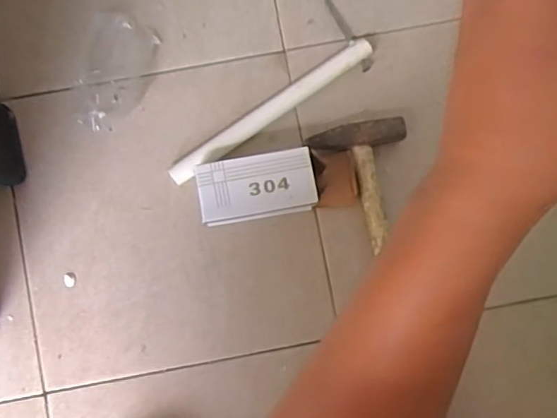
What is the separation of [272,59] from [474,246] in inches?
16.08

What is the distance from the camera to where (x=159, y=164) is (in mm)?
569

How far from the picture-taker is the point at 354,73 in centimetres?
58.3

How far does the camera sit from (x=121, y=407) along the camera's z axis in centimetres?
54.3

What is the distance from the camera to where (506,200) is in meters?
0.221

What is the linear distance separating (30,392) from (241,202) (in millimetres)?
278

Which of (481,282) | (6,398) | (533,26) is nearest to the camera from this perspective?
(533,26)

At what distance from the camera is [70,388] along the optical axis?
1.765 ft

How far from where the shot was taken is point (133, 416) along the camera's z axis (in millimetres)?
548

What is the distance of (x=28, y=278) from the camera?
0.550 m

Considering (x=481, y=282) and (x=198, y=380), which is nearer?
(x=481, y=282)

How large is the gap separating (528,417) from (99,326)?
0.434 metres

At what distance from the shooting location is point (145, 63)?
1.871ft

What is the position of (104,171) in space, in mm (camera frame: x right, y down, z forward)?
(-176, -38, 565)

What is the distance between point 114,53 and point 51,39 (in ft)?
0.223

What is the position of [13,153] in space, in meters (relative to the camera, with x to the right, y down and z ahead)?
(-0.260, -0.054, 0.546)

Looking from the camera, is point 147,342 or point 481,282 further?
point 147,342

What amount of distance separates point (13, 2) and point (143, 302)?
332 millimetres

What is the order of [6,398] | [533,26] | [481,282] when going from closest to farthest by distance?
1. [533,26]
2. [481,282]
3. [6,398]

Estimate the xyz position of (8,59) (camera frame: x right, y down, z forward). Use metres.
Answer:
(-0.275, -0.152, 0.568)

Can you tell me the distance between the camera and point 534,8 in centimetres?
20.9

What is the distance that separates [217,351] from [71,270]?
0.165m
